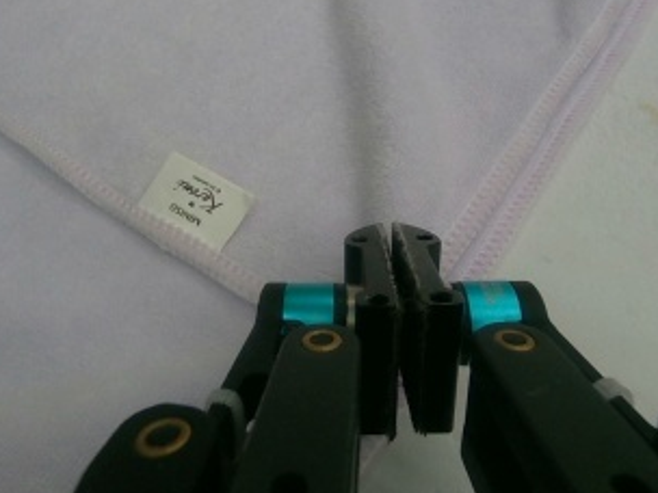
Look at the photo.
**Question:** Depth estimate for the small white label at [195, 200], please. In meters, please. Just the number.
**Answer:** 0.137

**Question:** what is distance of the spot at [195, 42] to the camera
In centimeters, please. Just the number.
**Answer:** 17.3

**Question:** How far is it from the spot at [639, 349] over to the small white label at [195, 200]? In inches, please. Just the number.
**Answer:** 4.8

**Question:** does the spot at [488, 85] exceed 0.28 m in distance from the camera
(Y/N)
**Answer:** N

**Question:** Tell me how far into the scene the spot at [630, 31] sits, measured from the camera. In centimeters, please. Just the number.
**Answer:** 16.7

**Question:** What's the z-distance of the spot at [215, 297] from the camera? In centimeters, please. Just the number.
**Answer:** 12.2

